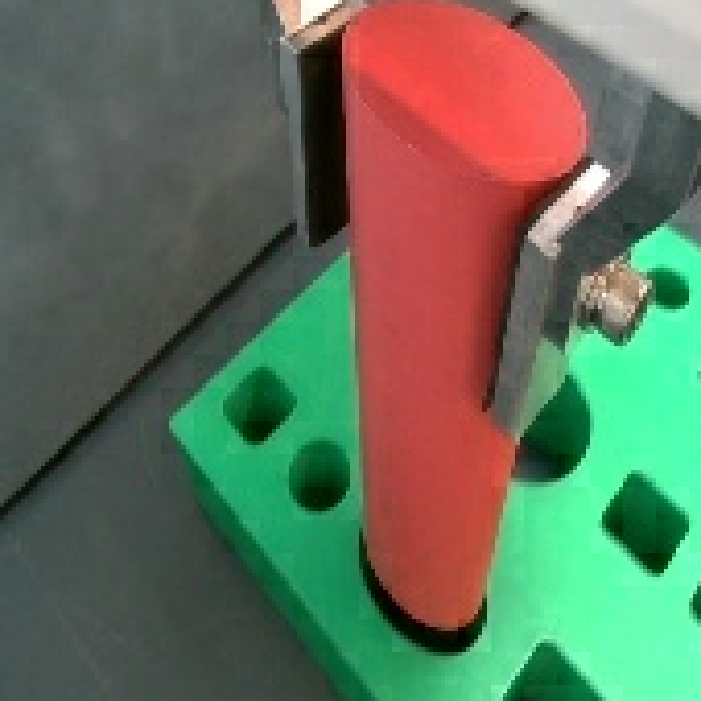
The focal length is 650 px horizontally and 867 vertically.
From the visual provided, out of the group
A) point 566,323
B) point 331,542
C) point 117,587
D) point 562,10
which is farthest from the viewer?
point 117,587

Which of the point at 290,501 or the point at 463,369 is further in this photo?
the point at 290,501

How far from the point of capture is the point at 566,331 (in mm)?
120

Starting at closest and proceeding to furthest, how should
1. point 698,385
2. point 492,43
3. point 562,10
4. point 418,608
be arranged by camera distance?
1. point 562,10
2. point 492,43
3. point 418,608
4. point 698,385

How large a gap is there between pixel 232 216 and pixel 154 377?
0.085m

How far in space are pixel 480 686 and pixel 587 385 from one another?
0.378 feet

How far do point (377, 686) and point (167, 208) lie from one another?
237mm

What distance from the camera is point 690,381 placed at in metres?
0.280

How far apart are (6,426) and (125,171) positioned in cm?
11.7

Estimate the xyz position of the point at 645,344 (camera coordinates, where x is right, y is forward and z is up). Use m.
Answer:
(0.135, 0.291, 0.002)

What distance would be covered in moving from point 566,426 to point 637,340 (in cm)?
4.3

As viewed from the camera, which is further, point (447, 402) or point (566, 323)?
point (447, 402)

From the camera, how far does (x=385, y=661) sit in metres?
0.228

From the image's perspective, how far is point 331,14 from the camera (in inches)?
5.64

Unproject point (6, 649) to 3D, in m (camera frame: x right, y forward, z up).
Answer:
(-0.157, 0.292, -0.102)

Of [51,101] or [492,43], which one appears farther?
[51,101]

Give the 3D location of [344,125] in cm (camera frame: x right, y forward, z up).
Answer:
(-0.1, 15.3, 3.9)

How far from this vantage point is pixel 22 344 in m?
0.330

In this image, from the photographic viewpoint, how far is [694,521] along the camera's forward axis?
24.6cm

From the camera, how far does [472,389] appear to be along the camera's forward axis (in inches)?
5.89

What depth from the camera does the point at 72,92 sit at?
13.55 inches

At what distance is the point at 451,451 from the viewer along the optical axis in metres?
0.163

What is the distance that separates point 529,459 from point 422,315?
0.203 meters
